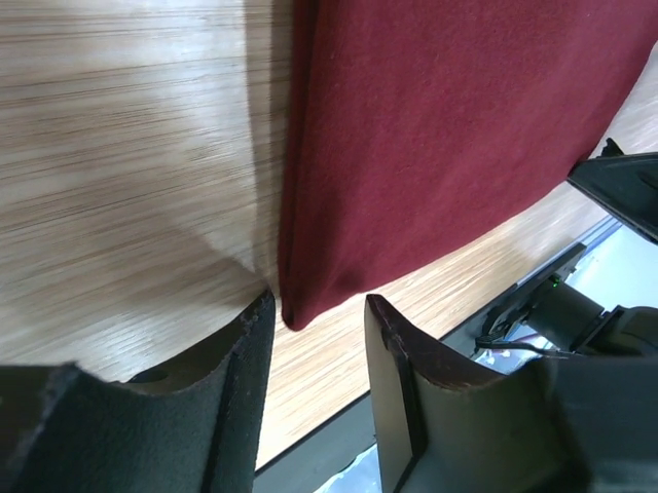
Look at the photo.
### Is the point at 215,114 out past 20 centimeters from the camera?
No.

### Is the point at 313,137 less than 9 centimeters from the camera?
No.

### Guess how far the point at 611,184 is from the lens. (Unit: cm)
~25.6 centimeters.

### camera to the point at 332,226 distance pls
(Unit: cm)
~13.5 centimeters.

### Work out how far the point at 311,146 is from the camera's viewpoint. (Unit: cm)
~11.2 centimeters.

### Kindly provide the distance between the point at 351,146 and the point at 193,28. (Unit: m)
~0.053 meters.

